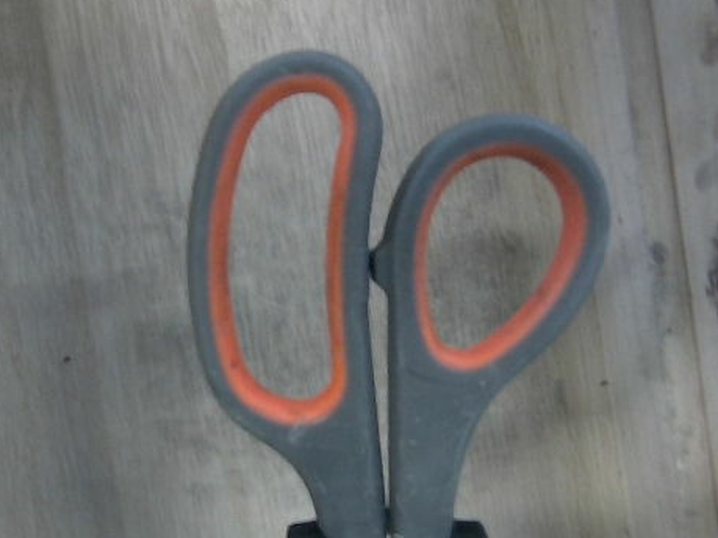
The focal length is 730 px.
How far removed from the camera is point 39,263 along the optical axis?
0.226m

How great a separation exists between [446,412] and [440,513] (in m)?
0.021

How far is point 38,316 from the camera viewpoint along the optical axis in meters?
0.226

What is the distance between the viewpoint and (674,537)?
9.34 inches

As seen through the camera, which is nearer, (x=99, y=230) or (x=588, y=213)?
(x=588, y=213)

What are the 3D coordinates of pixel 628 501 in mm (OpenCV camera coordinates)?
(89, 77, 239)

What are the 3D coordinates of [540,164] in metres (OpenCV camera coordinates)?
(0.036, -0.021, 0.149)

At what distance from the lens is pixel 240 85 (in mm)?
146

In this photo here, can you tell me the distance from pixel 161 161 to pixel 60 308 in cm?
5.7

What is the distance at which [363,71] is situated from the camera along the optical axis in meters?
0.232

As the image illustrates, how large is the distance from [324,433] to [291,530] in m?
0.028

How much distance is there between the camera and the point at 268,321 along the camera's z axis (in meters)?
0.233

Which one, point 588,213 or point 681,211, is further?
point 681,211

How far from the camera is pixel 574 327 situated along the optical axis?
0.778ft

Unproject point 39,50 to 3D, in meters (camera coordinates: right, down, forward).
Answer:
(-0.099, -0.068, 0.224)

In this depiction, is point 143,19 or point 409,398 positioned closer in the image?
point 409,398

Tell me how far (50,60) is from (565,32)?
0.160m

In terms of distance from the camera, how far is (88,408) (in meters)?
0.228

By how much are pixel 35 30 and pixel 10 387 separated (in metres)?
0.112

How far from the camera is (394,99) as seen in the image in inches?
9.19

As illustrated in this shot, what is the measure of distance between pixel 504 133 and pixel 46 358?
6.35 inches
